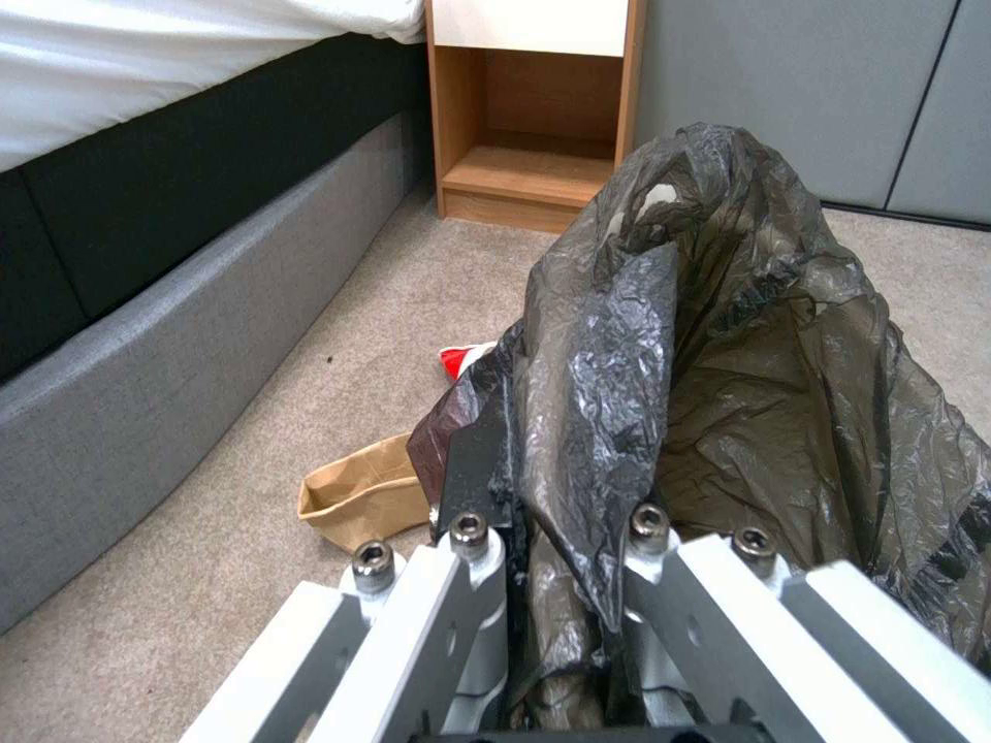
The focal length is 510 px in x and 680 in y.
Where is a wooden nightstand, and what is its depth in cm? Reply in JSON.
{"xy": [535, 78], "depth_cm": 123.4}
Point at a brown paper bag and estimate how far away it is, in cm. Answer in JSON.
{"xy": [366, 496], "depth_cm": 55.1}
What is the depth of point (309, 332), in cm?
86.7
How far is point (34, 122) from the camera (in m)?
0.42
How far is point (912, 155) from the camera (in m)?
1.03
